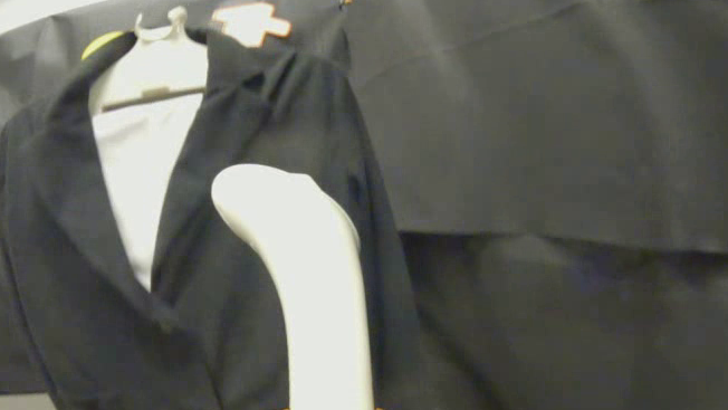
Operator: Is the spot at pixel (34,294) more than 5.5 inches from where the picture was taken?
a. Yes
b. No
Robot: a
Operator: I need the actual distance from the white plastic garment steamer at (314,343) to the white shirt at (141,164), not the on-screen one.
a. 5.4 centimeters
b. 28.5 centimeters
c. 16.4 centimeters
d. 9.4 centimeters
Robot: b
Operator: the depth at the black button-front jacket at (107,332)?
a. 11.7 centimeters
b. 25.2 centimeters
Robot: b
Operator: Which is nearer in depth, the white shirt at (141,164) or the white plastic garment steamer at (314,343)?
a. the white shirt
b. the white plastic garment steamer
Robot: b
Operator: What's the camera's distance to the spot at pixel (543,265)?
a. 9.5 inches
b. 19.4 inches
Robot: b
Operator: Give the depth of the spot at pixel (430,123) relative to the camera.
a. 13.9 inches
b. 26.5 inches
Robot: b
